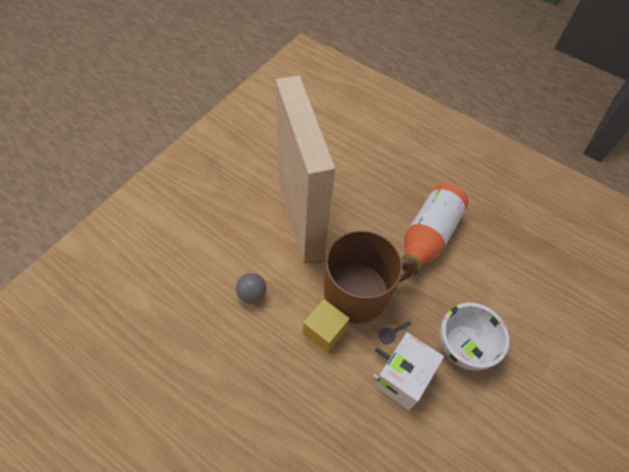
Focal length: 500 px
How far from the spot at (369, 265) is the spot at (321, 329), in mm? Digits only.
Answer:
138
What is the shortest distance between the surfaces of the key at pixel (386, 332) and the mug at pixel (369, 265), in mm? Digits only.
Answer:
18
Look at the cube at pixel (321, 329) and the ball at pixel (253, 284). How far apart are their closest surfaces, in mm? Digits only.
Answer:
71
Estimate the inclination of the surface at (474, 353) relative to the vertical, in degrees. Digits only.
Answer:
90
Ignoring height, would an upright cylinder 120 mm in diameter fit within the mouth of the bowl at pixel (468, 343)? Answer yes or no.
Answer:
No.
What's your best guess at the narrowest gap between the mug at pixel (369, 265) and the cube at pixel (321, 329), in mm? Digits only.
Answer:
5
